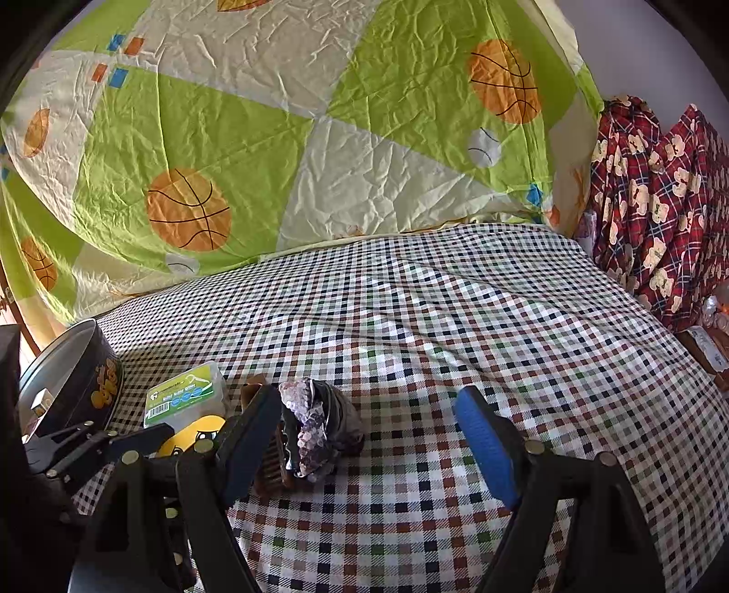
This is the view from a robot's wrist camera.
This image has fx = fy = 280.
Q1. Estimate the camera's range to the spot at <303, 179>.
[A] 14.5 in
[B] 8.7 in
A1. [A]

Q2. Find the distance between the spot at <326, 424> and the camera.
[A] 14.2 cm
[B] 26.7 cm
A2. [A]

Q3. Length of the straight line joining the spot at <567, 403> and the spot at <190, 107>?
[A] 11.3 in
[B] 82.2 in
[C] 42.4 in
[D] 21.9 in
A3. [D]

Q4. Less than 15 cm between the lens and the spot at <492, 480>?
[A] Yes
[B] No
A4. [A]

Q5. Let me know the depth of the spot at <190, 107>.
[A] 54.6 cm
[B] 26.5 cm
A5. [B]

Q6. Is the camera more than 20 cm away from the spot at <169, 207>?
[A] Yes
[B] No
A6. [A]

